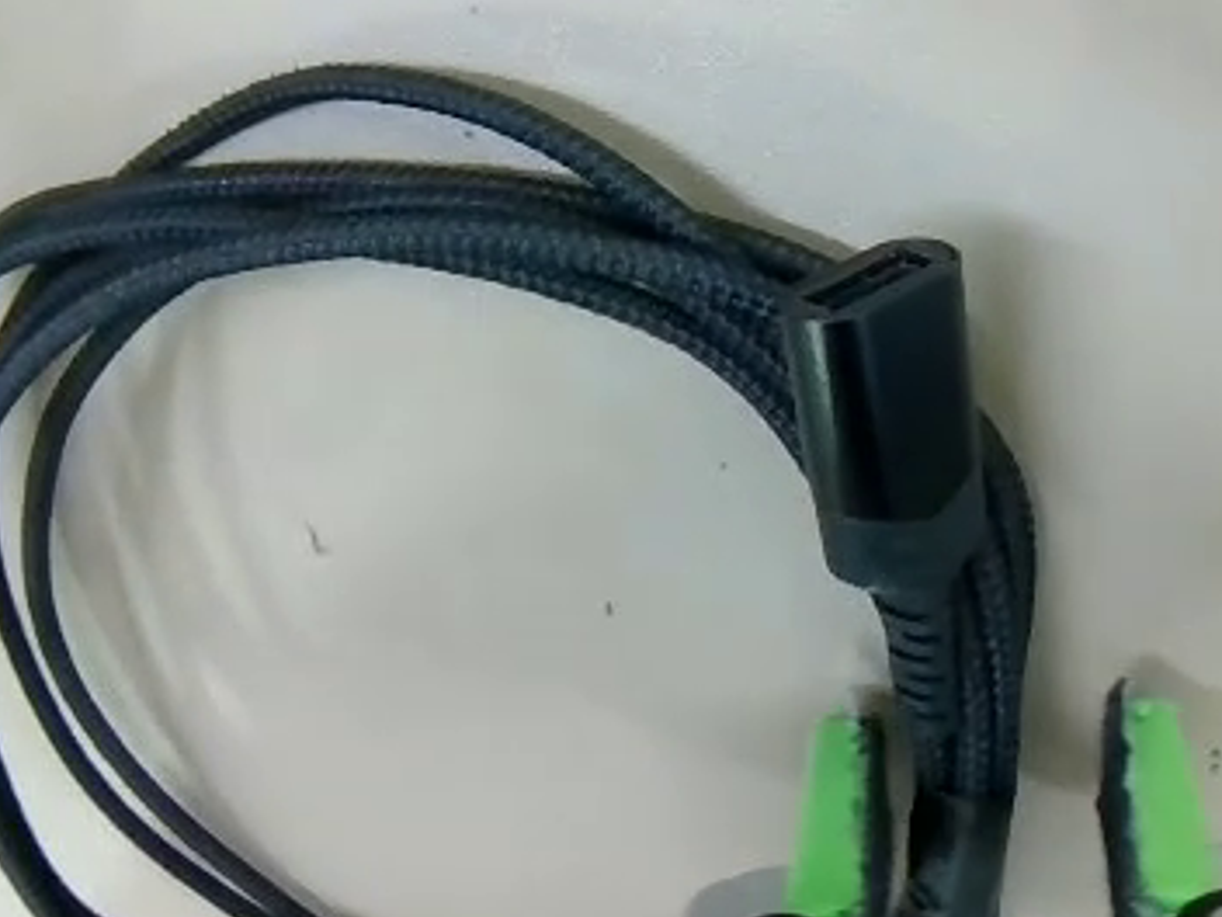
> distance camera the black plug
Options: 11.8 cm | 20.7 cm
11.8 cm
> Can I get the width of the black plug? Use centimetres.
1.8 cm
